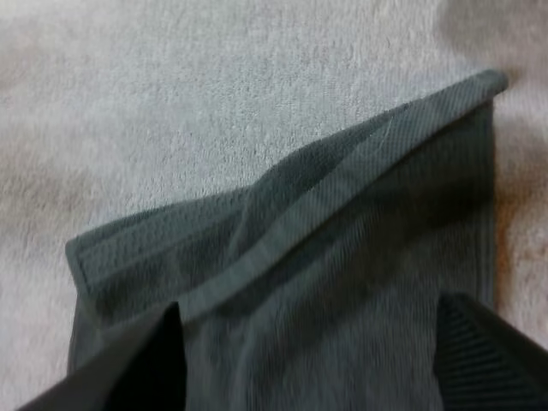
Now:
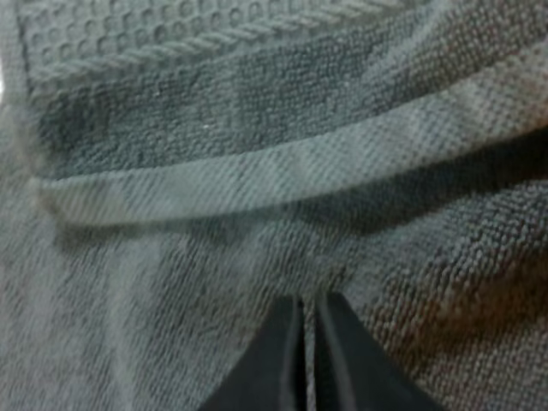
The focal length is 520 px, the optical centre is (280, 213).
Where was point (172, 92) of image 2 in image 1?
[152, 273]
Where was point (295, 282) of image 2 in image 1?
[221, 349]
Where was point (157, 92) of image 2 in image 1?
[145, 275]
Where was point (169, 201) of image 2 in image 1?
hidden
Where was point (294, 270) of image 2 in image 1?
[219, 342]
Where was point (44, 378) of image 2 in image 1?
out of view
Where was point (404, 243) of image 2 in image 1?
[260, 316]
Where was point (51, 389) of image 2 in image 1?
out of view
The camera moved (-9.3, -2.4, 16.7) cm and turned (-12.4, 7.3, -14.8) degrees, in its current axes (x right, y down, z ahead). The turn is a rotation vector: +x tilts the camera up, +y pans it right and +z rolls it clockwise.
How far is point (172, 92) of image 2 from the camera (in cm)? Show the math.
Same point in image 1: (152, 273)
Lens distortion: small
Corrected for the turn = (152, 273) rotated by (12.4, -7.3, 14.8) degrees = (82, 116)
Parallax in x = 82 - 172 = -90 px
Pixels from centre = 82 - 280 = -198 px
Depth = (focal length · move right - pixels from centre · move ahead) / parallax = (520 · (-9.3) - (-198) · 16.7) / (-90) = (-4836 - (-3306.6)) / (-90) = -1529.4 / (-90) = 17.0 cm
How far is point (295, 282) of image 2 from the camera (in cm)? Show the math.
Same point in image 1: (221, 349)
Lens distortion: small
Corrected for the turn = (221, 349) rotated by (12.4, -7.3, 14.8) degrees = (137, 209)
Parallax in x = 137 - 295 = -158 px
Pixels from centre = 137 - 280 = -143 px
Depth = (focal length · move right - pixels from centre · move ahead) / parallax = (520 · (-9.3) - (-143) · 16.7) / (-158) = (-4836 - (-2388.1)) / (-158) = -2447.9 / (-158) = 15.5 cm
